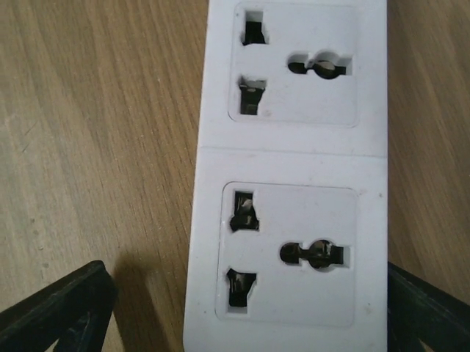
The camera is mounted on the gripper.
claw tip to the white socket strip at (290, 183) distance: 1.6 in.
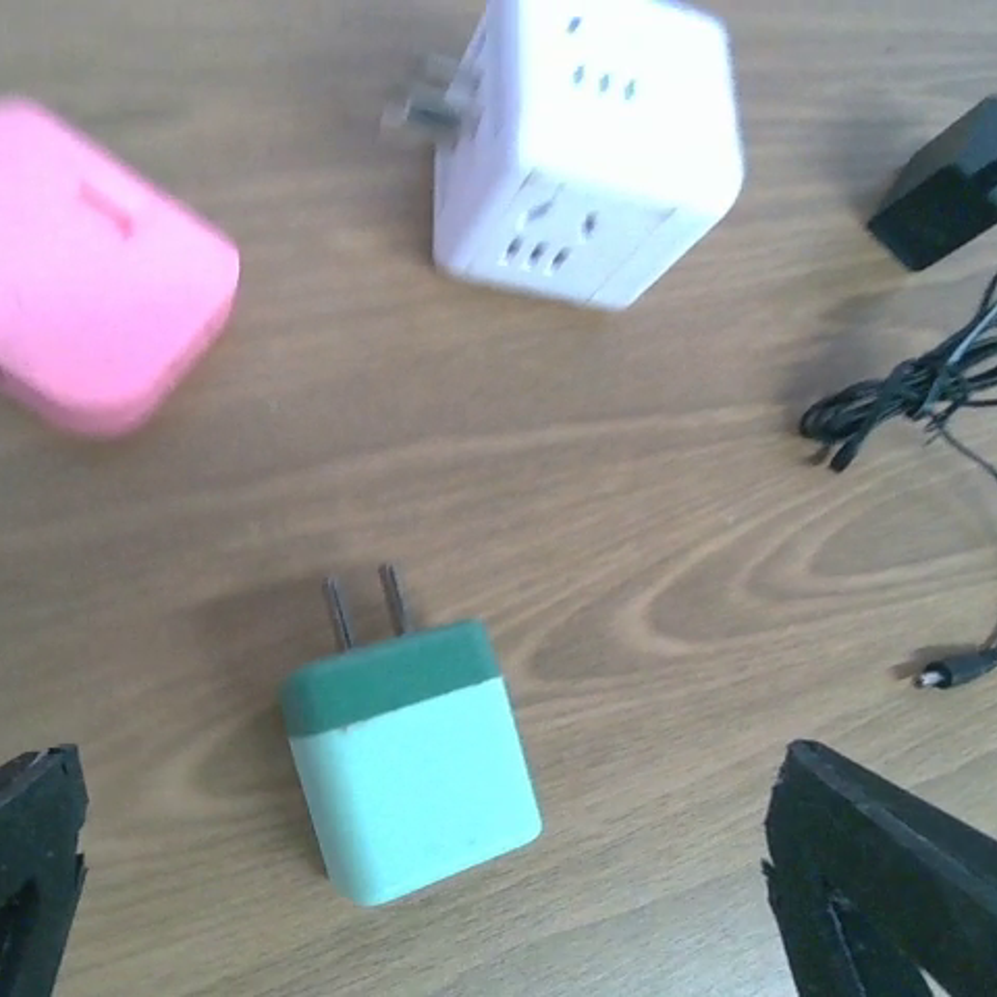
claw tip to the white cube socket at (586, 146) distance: 5.6 in.
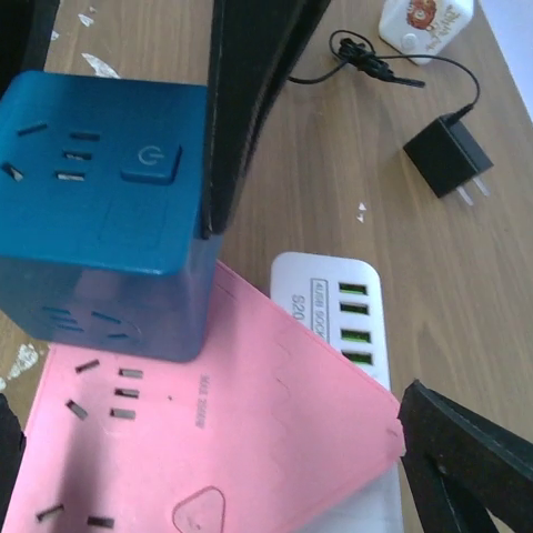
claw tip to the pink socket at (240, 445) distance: 1.4 in.
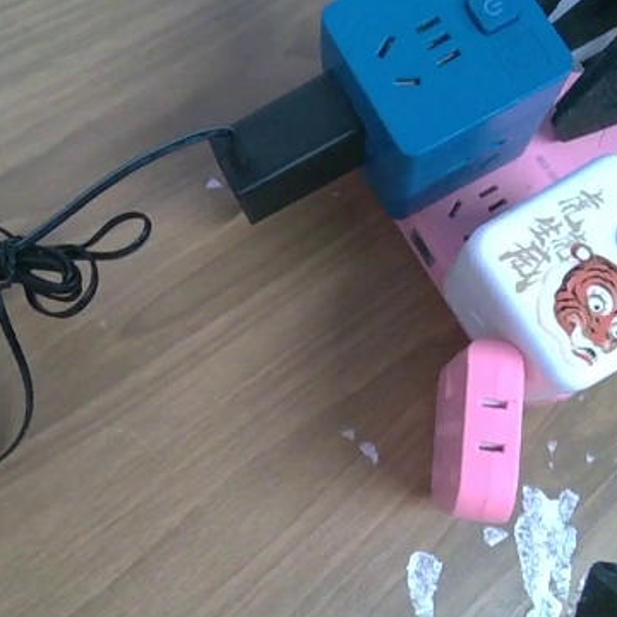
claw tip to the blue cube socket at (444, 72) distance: 6.9 in.
